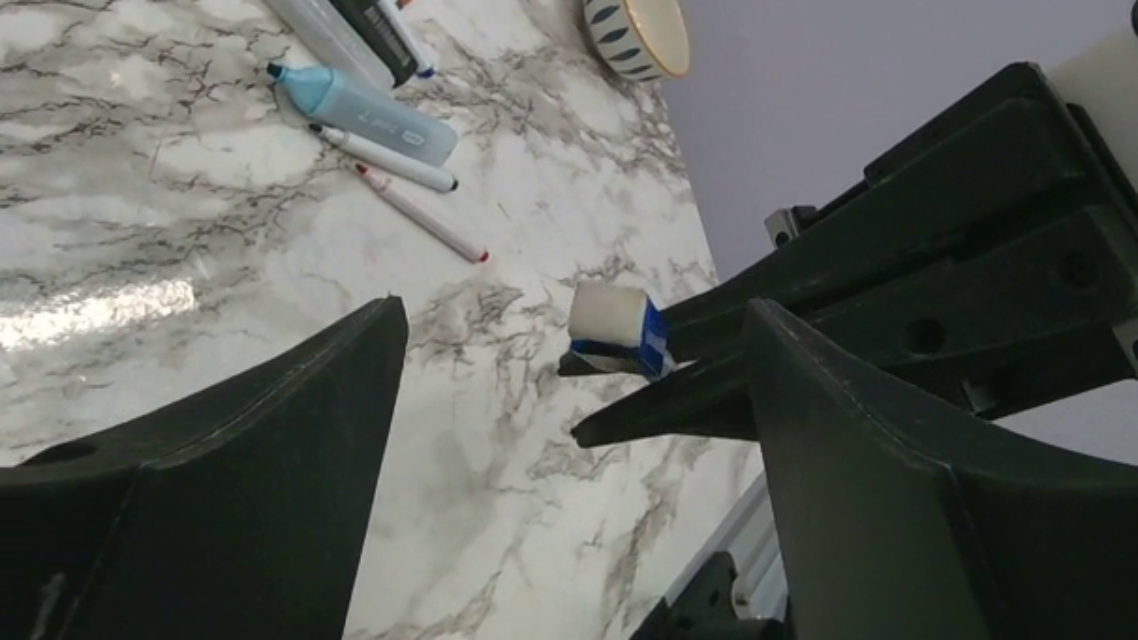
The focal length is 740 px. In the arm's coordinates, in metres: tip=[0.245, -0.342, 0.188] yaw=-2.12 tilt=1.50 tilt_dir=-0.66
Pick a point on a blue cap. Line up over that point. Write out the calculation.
Blue cap: at (628, 331)
Spot straight below the gripper: (127, 451)
Offset right in the picture: about 0.012 m
Offset up in the picture: about 0.000 m
Picture right, in the arm's axes = (cos(yaw), sin(yaw)) = (cos(-2.12), sin(-2.12)) = (-0.522, -0.853)
Picture up, in the arm's axes = (-sin(yaw), cos(yaw)) = (0.853, -0.522)
Move = offset right * picture right + offset up * picture up = 0.012 * (-0.522, -0.853) + 0.000 * (0.853, -0.522) = (-0.006, -0.010) m
Goal = tip + move = (0.245, -0.342) + (-0.006, -0.010) = (0.239, -0.352) m
Distance to move = sqrt((-0.006)^2 + (-0.010)^2) = 0.012 m
Lined up before the move (within 0.02 m)? 0.012 < 0.02, so yes
